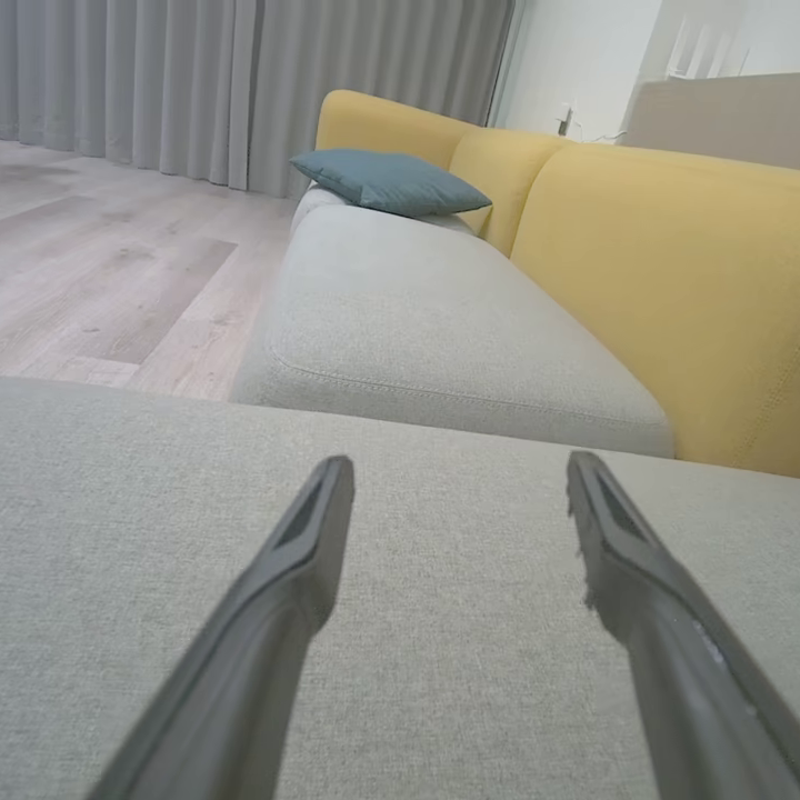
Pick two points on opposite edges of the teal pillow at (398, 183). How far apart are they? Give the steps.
True size ≈ 65.2 cm
Opposite edges: (291, 160), (490, 203)
Size in the image = √((490 - 291)² + (203 - 160)²) = 204 px
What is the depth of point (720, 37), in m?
1.596
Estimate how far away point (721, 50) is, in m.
1.608
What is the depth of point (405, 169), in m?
1.682
